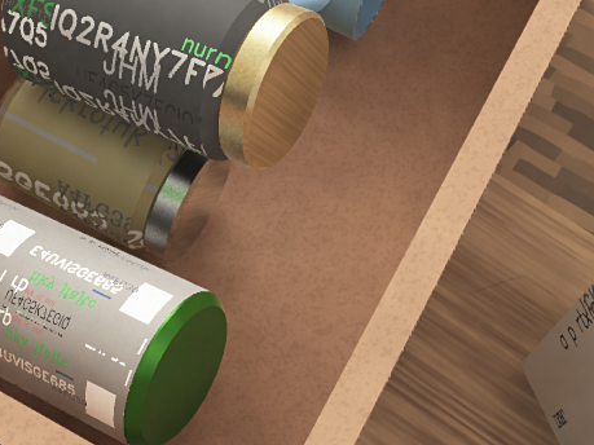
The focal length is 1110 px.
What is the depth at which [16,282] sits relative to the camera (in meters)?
0.42

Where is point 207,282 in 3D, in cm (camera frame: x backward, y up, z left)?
(-55.0, -3.0, 4.4)

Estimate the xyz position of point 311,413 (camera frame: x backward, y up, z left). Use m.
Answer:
(-0.528, -0.090, -0.007)

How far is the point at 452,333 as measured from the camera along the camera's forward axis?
21.63 inches

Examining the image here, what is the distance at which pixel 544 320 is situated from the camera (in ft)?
1.82

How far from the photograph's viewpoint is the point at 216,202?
0.56 meters

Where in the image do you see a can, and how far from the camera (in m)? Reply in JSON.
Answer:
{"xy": [62, 316], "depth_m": 0.411}

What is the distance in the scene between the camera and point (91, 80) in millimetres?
456

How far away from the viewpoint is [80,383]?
16.06 inches

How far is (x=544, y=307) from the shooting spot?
0.56 metres

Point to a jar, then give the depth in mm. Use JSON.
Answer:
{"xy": [105, 171], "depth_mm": 501}

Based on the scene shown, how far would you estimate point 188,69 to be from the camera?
1.414ft
